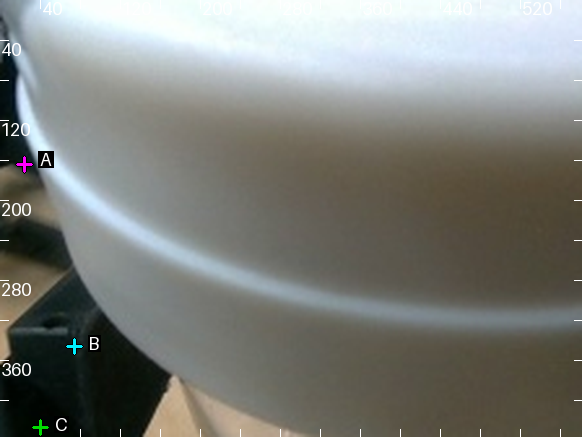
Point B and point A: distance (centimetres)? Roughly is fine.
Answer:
About 35 centimetres
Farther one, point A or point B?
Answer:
Point A
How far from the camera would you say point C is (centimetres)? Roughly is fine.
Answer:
About 7 centimetres
